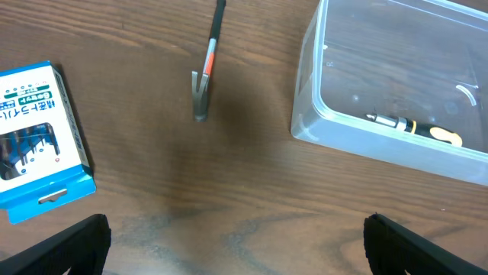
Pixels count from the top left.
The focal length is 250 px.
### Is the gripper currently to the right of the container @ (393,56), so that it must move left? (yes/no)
no

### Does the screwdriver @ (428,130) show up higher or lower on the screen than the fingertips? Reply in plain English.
The screwdriver @ (428,130) is higher in the image.

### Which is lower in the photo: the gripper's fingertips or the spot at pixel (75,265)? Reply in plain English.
In the photo, the spot at pixel (75,265) appears lower than the gripper's fingertips.

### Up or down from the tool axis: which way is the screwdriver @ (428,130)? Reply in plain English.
In the end effector's frame, the vertical direction toward the screwdriver @ (428,130) is down.

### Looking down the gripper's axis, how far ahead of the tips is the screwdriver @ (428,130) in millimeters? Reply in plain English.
Measured along the approach axis, the fingertips are short of the screwdriver @ (428,130) by 215 millimeters.

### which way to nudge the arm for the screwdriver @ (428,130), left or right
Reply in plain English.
In this image, the screwdriver @ (428,130) sits on the gripper's right.

